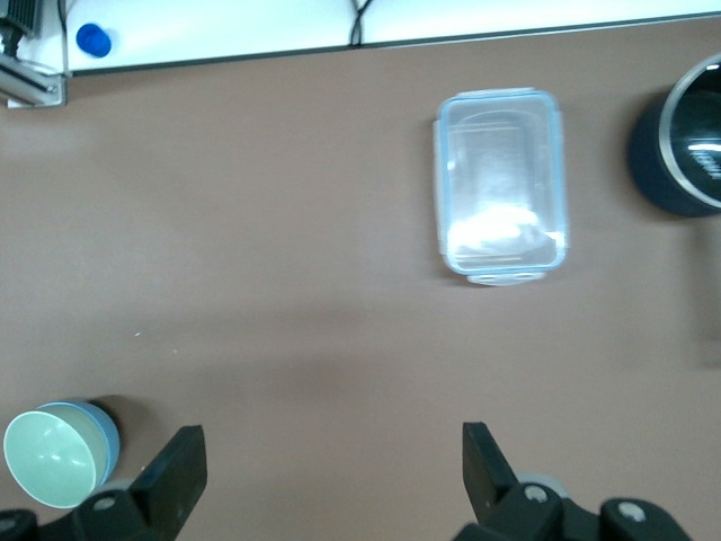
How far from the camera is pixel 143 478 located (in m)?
0.115

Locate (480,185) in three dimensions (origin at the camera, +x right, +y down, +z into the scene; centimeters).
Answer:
(13.4, -10.0, 49.9)

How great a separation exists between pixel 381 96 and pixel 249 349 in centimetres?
37.6

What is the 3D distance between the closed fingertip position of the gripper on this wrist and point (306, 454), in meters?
0.457

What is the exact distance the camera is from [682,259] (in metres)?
0.530

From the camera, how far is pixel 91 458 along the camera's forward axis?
526 mm

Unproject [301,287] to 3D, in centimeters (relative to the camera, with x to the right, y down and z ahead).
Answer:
(-8.2, 2.1, 57.6)

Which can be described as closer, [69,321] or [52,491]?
[52,491]

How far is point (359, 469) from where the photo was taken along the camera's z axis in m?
0.570

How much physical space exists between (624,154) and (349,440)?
0.502 m

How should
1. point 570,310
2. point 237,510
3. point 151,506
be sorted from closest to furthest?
point 151,506
point 570,310
point 237,510

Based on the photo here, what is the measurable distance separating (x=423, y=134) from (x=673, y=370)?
42.7cm

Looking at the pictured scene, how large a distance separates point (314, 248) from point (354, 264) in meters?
0.056

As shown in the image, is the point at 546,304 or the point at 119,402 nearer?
the point at 546,304

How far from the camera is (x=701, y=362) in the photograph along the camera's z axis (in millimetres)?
529

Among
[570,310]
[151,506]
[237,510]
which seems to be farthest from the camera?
[237,510]

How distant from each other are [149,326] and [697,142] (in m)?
0.708

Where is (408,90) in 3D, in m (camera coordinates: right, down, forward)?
(0.058, -0.234, 0.560)

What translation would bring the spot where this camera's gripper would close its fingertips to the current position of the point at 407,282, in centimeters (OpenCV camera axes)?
(6.7, -4.7, 39.9)

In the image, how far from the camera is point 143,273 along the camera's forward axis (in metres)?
0.597

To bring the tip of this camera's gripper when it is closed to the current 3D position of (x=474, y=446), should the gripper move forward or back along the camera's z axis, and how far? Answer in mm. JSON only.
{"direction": "back", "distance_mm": 33}

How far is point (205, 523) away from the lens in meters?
0.591

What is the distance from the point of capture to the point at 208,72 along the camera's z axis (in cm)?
58.6

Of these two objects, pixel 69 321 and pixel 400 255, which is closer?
pixel 400 255

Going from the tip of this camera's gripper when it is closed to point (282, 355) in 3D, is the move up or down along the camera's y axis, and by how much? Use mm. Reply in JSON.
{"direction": "down", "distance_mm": 51}

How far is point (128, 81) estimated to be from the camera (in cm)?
59.7

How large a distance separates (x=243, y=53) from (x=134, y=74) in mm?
158
